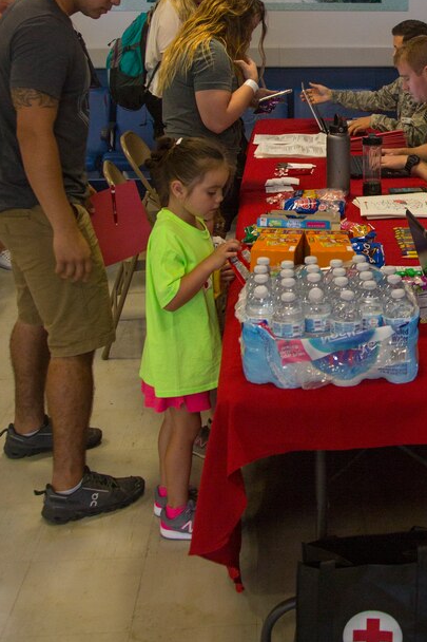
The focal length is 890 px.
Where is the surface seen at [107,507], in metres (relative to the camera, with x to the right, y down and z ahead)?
(-0.32, 0.56, 2.70)

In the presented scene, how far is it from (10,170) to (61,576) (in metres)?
1.12

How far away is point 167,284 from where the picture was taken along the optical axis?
223 cm

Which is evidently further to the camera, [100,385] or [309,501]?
[100,385]

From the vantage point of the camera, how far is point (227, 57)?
9.99ft

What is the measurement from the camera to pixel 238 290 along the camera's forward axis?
7.70ft

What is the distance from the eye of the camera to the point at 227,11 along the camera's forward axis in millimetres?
3071

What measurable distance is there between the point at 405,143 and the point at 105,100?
106 inches

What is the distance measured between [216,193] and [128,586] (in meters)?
1.06

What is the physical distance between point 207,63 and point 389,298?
1458mm

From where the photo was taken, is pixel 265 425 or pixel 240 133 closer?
pixel 265 425

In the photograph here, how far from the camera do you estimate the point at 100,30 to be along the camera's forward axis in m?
6.07

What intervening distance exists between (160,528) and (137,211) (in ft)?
3.22

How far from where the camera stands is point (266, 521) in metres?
2.58

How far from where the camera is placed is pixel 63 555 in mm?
2511

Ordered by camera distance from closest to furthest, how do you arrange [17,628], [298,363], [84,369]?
[298,363] < [17,628] < [84,369]

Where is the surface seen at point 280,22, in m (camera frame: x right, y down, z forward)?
(0.46, -2.02, 6.05)

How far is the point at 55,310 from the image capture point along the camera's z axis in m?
2.54

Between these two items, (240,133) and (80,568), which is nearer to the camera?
(80,568)

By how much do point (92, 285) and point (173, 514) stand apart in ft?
2.28

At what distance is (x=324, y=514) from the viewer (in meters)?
2.08

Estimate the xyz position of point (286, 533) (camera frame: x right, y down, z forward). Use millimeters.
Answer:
(207, 604, 2520)

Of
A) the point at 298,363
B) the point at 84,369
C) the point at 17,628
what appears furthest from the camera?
the point at 84,369
